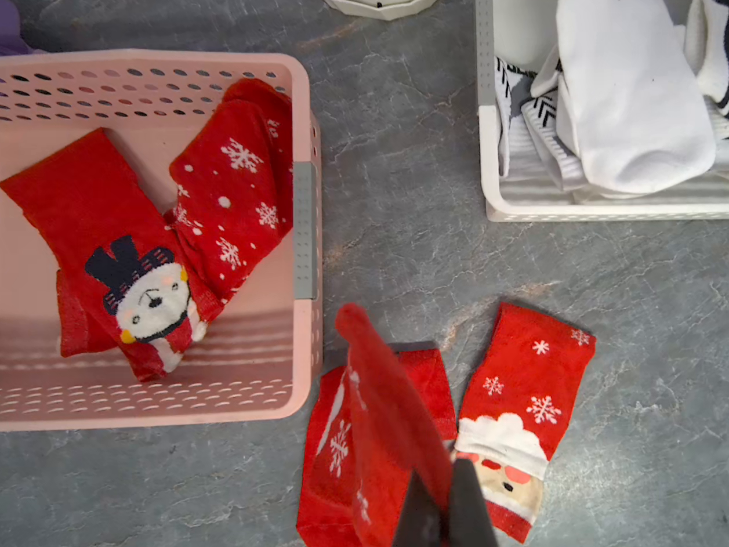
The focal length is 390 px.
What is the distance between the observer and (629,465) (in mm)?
287

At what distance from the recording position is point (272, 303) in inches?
13.22

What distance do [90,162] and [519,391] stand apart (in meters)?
0.381

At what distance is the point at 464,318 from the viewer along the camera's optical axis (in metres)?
0.314

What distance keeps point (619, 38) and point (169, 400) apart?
1.248ft

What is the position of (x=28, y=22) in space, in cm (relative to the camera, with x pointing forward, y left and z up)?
(38.5, 28.1, 20.2)

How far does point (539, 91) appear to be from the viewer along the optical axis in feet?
0.894

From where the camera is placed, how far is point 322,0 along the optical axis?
13.50 inches

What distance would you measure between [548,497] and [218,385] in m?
0.270

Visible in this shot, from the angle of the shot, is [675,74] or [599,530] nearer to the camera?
[675,74]

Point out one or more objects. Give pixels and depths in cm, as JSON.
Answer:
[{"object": "snowman sock", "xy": [135, 281], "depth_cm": 32.5}, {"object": "red Santa sock", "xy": [521, 403], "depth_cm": 29.3}, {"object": "snowflake sock", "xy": [236, 180], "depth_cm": 28.4}]

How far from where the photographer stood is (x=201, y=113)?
0.334 meters

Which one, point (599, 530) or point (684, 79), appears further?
point (599, 530)

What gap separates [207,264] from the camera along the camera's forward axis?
31.6 cm

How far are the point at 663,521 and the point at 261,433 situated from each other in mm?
330

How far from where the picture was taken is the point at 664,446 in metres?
0.282

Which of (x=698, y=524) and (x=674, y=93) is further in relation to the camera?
(x=698, y=524)

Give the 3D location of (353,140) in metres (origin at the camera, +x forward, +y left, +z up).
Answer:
(0.334, 0.007, 0.106)
